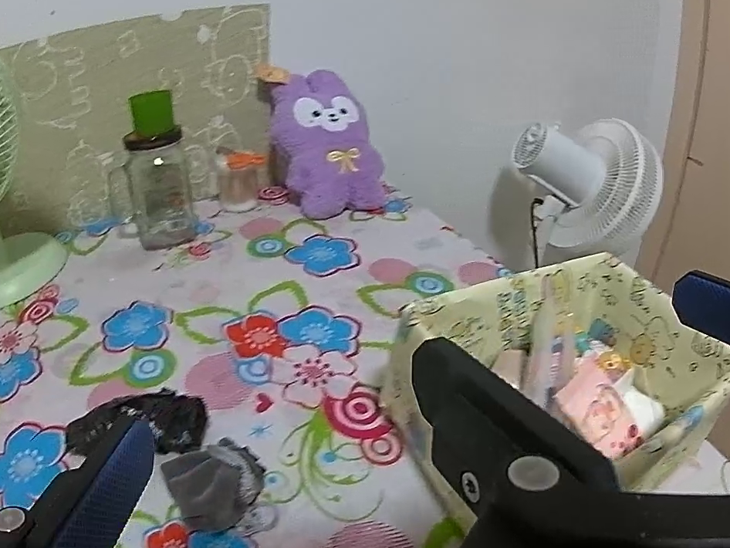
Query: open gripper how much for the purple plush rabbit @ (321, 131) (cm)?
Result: roughly 12.0 cm
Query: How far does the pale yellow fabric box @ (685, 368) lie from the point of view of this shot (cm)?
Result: roughly 26.6 cm
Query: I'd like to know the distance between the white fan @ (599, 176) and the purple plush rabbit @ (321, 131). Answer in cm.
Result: roughly 50.0 cm
